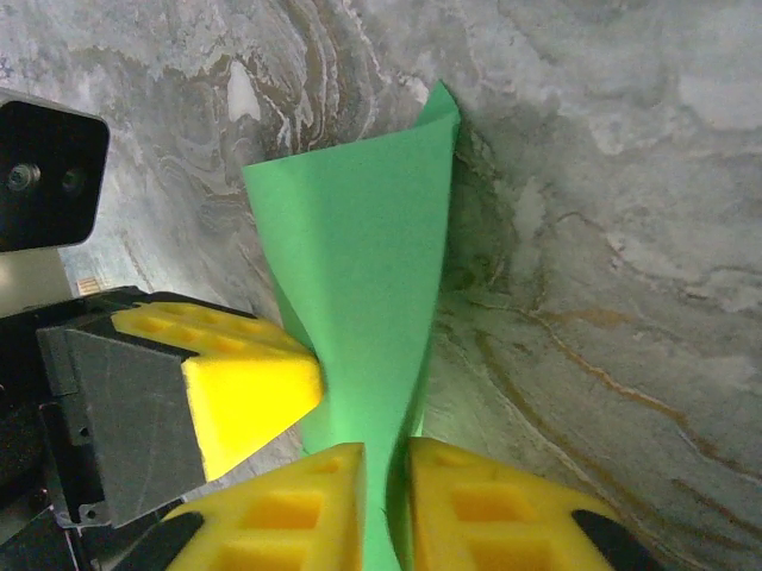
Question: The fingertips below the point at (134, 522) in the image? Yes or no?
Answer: no

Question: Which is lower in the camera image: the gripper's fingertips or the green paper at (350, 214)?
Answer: the gripper's fingertips

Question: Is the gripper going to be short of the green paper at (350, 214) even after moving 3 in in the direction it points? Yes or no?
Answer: no

